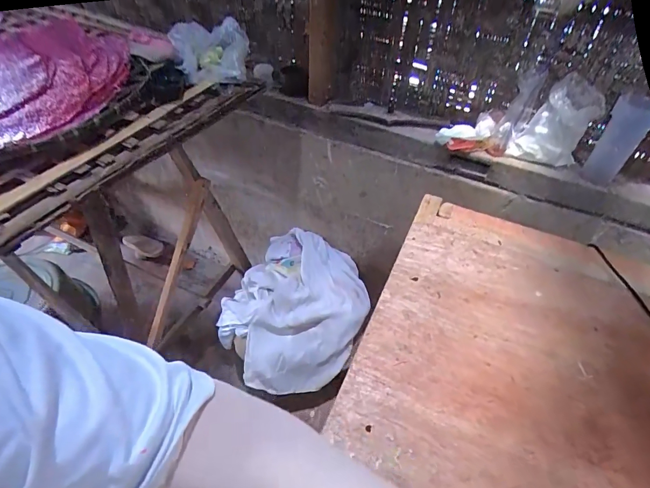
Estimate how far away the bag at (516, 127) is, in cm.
82.5
